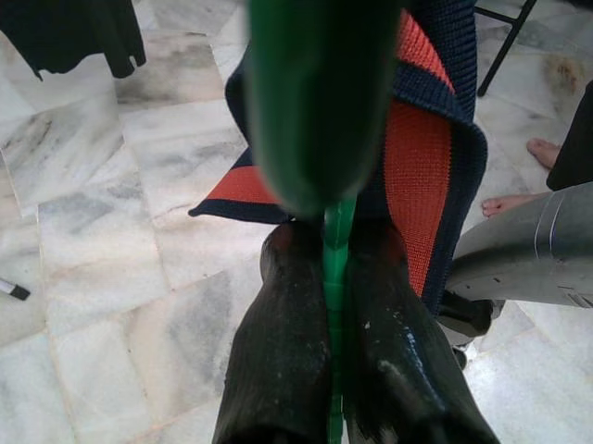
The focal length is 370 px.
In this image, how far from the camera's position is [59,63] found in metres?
0.947

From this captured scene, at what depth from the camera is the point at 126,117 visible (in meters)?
1.057

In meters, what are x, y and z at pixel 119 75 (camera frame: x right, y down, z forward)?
(-0.465, -0.385, 0.952)

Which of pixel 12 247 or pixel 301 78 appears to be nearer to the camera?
pixel 301 78

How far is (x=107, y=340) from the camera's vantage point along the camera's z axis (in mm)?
804

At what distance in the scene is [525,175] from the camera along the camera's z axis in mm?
998

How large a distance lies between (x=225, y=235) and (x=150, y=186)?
0.822ft

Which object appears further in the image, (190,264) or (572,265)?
(190,264)

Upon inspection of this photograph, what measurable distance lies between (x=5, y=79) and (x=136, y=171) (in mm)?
582

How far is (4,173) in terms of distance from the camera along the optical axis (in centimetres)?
99.1

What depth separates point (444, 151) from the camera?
0.287ft

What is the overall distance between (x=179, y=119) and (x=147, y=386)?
69.5cm

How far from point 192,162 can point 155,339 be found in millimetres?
457

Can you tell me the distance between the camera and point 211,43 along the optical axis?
118.8 centimetres

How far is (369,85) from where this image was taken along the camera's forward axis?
83 millimetres

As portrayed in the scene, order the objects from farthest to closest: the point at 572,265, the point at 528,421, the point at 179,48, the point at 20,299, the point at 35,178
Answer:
the point at 179,48 > the point at 35,178 > the point at 20,299 > the point at 528,421 > the point at 572,265

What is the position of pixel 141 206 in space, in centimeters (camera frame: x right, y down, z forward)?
(-40.0, -4.4, 94.1)

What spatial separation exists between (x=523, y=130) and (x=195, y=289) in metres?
0.999

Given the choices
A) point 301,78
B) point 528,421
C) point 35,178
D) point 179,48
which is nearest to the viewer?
point 301,78

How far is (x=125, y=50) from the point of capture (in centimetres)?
91.8

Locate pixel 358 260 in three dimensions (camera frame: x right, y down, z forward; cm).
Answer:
(1.3, 0.8, 7.9)

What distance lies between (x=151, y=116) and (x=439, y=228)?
1110 millimetres

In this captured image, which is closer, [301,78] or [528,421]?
[301,78]
